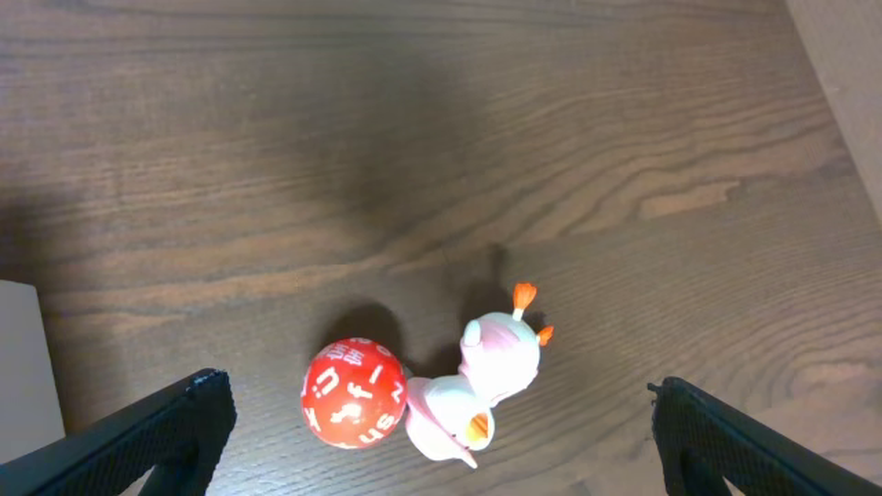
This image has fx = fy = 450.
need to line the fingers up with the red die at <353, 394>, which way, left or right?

That's left.

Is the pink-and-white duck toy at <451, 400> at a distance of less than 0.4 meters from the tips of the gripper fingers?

yes

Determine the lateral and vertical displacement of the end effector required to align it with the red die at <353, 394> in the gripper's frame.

Move the gripper 1.8 inches left and 4.2 inches down.

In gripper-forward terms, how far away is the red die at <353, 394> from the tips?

That'd be 4.6 inches.

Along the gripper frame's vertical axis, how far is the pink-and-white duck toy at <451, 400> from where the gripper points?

You'd move 5.1 inches down.

